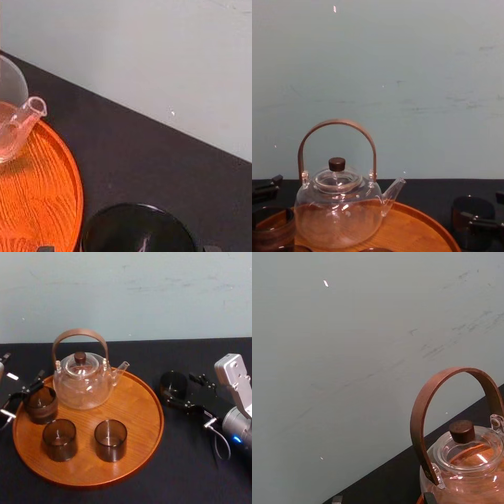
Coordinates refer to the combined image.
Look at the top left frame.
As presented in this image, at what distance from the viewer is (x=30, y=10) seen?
1.634 feet

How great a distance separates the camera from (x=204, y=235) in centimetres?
28.7

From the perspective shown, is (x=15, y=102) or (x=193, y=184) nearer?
(x=15, y=102)

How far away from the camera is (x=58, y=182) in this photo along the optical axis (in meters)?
0.307

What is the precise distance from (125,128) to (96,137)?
0.040 metres

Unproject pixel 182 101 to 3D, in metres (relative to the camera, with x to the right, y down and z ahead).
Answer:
(0.063, -0.027, 0.418)

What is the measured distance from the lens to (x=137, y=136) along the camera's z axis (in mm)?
399

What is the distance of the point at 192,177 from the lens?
1.154ft

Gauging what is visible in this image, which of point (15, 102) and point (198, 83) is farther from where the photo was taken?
point (198, 83)

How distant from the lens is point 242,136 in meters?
0.392

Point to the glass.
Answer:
(140, 246)

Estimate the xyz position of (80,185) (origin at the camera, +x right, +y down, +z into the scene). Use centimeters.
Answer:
(-3.6, 4.8, 29.0)

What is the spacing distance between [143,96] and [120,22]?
90mm

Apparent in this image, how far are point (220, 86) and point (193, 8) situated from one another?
0.274ft

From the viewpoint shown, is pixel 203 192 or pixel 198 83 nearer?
pixel 203 192

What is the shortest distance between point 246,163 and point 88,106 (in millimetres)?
191

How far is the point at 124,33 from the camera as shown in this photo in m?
0.429

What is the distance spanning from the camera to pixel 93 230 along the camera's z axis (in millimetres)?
213
